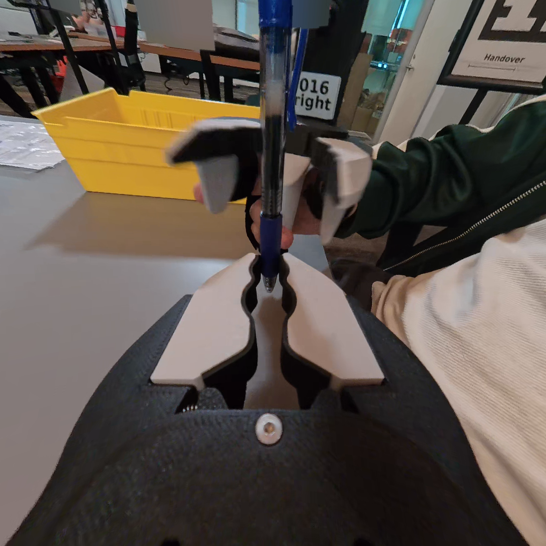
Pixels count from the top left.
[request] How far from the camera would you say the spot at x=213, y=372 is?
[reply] roughly 6.6 centimetres
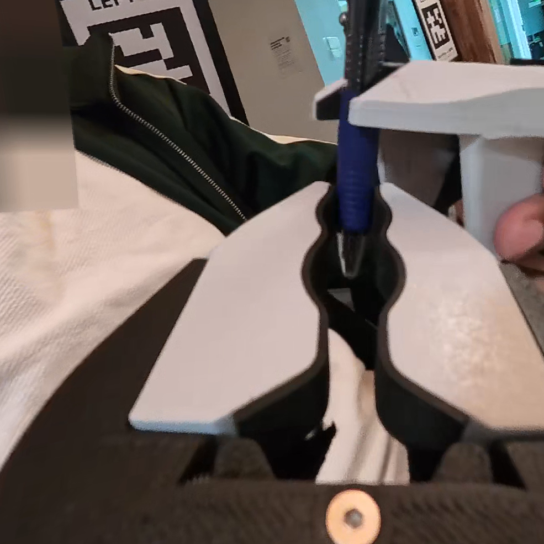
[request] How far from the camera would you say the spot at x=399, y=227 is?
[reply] roughly 10.3 centimetres
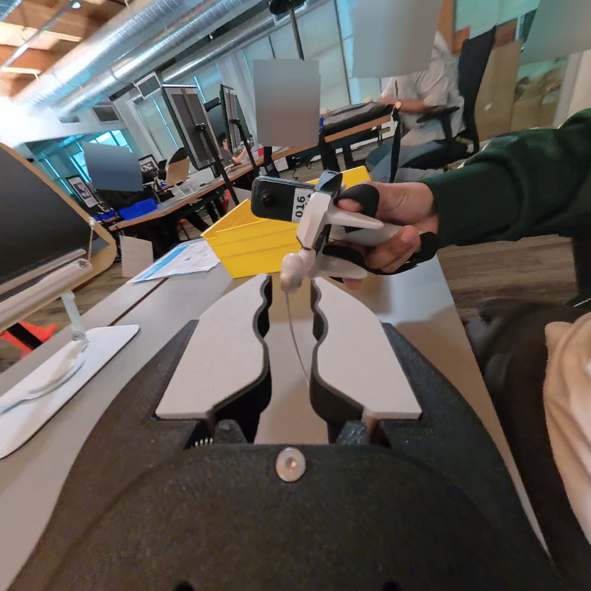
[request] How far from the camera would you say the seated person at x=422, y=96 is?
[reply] roughly 156.7 centimetres
